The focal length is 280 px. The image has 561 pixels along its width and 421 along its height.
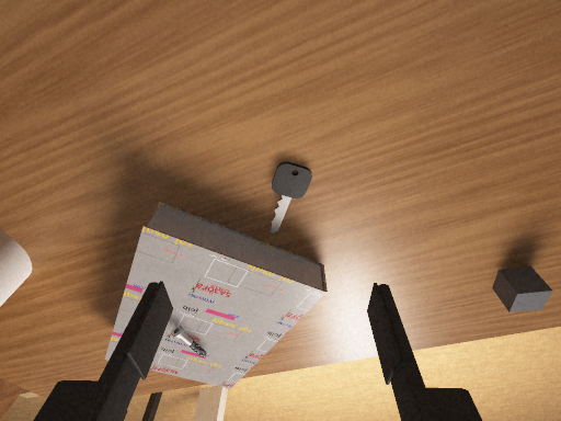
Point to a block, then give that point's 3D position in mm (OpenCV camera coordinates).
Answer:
(522,289), at (179, 59, 210)

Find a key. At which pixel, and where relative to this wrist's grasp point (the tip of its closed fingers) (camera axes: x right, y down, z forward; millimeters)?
(288, 188), offset (11, -53, 55)

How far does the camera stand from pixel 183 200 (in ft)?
0.636

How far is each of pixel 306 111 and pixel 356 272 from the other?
0.140 meters

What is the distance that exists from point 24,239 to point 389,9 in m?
0.288

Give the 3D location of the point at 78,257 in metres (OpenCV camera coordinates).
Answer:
(-0.165, 0.038, 0.231)

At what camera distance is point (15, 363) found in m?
0.349

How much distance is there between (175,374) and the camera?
294 millimetres

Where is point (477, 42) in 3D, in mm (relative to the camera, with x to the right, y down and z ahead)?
(93, -80, 134)

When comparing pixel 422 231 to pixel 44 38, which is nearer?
pixel 44 38

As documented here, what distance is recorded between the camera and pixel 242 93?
0.495 ft

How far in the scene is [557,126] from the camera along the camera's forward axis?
157 mm

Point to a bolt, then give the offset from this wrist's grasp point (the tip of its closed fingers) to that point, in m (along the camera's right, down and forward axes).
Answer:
(182,334), offset (-0.075, 0.064, 0.106)

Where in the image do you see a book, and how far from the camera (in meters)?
(217,294), 0.211 meters

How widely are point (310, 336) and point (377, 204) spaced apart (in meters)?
0.172

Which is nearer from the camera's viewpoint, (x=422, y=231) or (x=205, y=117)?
(x=205, y=117)

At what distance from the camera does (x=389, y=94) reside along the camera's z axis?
149mm

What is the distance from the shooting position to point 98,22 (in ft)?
0.438

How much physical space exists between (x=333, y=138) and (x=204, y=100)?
7.5 centimetres

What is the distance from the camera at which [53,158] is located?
17.7 cm

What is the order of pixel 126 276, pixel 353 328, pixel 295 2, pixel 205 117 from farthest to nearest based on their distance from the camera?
pixel 353 328 > pixel 126 276 > pixel 205 117 > pixel 295 2
